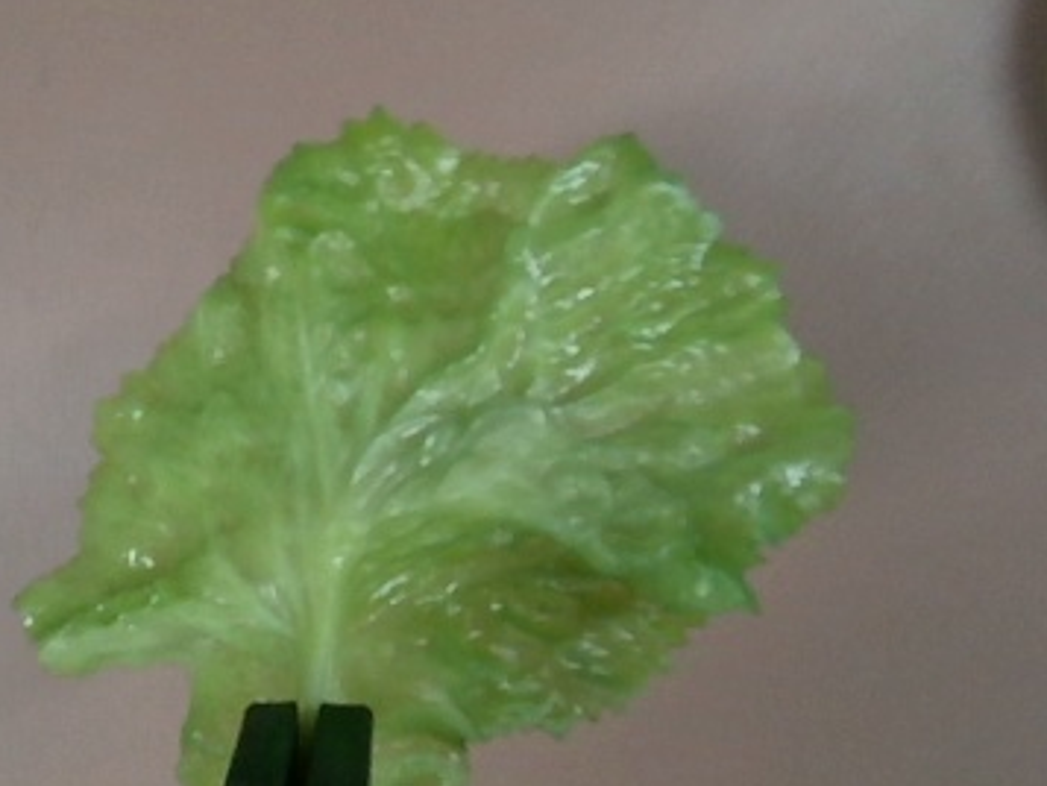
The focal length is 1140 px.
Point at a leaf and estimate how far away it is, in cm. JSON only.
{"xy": [456, 458], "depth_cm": 17.7}
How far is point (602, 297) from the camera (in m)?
0.181
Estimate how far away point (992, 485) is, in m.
0.403
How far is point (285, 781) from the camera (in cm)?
14.0
